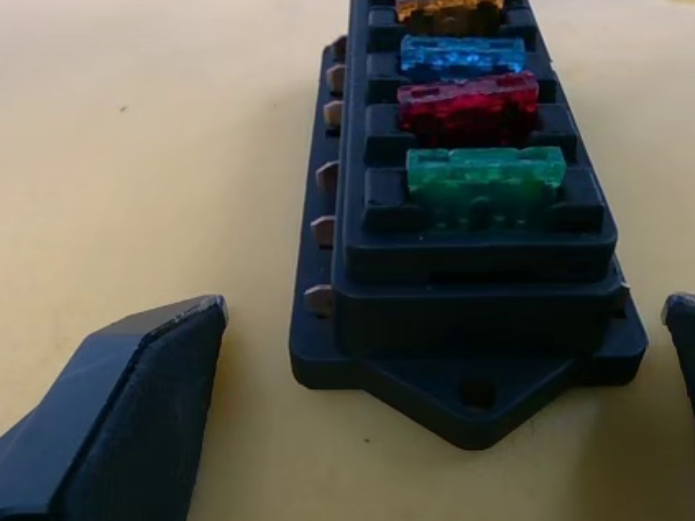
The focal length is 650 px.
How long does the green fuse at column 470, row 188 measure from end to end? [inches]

0.8 in

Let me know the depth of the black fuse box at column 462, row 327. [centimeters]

8.9 cm

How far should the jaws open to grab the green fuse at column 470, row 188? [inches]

0.4 in

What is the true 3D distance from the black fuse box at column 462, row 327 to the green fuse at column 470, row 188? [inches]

0.8 in

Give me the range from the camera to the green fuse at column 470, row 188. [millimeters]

88 mm

